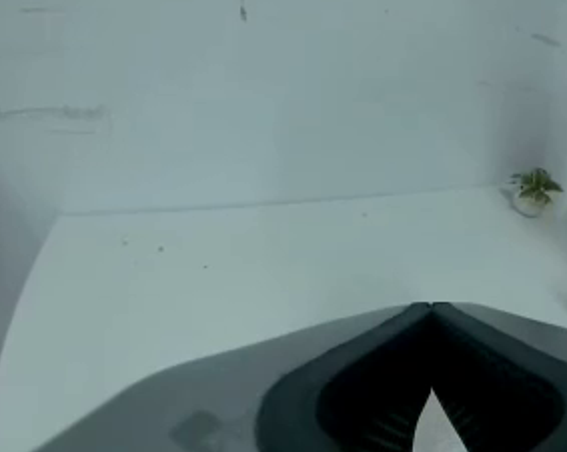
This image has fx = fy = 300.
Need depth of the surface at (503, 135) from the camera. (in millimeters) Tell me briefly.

The distance between the lens and the surface at (503, 135) is 411 millimeters.

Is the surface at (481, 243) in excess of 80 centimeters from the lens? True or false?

False.

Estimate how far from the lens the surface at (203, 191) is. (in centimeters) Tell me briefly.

The distance between the lens and the surface at (203, 191) is 42 centimeters.

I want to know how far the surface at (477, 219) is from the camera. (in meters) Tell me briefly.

The z-distance from the camera to the surface at (477, 219) is 0.41 meters.

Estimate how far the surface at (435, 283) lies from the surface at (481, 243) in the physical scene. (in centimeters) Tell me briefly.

The 3D distance between the surface at (481, 243) and the surface at (435, 283) comes to 12 centimeters.

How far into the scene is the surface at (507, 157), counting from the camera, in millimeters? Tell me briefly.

The surface at (507, 157) lies at roughly 444 millimeters from the camera.

